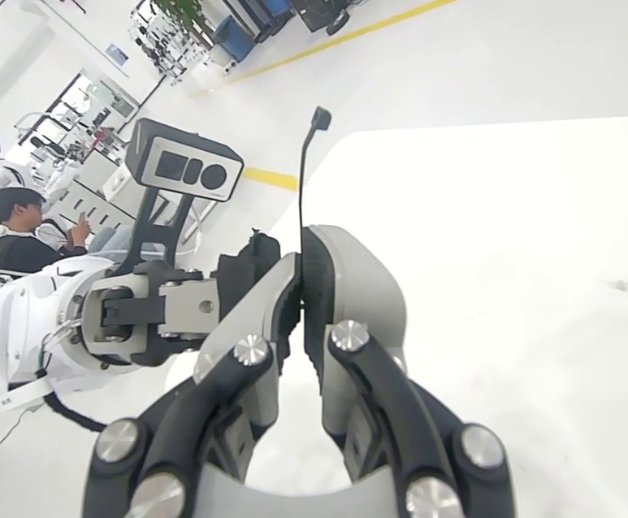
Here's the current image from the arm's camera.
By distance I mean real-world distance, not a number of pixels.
Operator: How far is point (107,59) away from point (349,168)?
Robot: ~20.0 ft.
Operator: How far is point (451,200) away from point (431,336)?
Robot: ~0.6 ft.
Operator: How far is point (203,63) away from point (542,74)?
Robot: ~16.3 ft.
Operator: Please compare point (431,336) and point (349,168) and say which is nearer to the camera.
Robot: Point (431,336).
Operator: Is the distance from the camera to point (545,58) smaller than the distance from the camera to point (203,63)? (Y/N)
Robot: Y.
Operator: Between point (542,74) and point (107,59), which is at greater depth?
Robot: Point (107,59).
